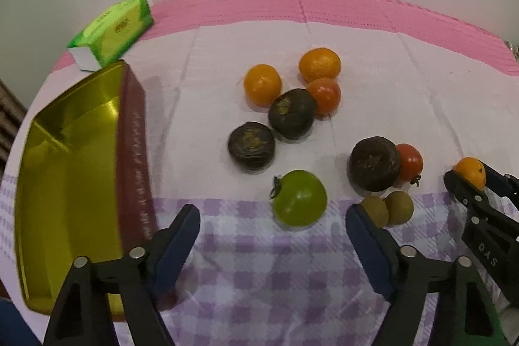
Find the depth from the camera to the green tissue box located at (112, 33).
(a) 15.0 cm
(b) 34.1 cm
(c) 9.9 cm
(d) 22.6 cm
d
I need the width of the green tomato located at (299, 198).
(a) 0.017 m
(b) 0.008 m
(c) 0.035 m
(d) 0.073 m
c
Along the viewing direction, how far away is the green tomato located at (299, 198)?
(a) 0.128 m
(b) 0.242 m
a
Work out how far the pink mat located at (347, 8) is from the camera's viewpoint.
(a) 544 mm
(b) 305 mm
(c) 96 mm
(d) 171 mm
b
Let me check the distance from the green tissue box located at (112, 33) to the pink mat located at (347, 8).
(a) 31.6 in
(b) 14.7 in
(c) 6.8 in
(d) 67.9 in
b
